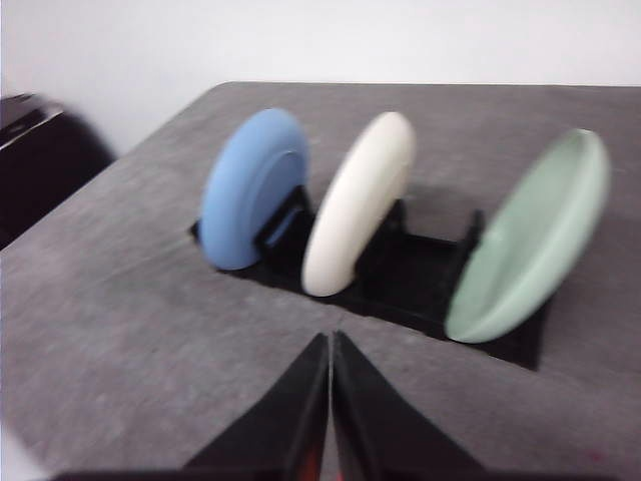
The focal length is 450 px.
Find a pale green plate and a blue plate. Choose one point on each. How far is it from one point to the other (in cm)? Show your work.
Pale green plate: at (497, 271), depth ≈ 43.2 cm
Blue plate: at (261, 164), depth ≈ 46.5 cm
Gap in the image plane ≈ 25.3 cm
Depth gap = 46.5 - 43.2 = 3.3 cm
Total distance = √(gap in the image plane² + depth gap²) = √(25.3² + 3.3²) = 25.5 cm
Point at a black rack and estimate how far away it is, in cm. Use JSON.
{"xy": [408, 273], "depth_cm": 50.3}
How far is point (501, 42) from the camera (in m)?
0.69
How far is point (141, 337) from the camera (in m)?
0.56
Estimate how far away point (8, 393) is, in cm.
55.1
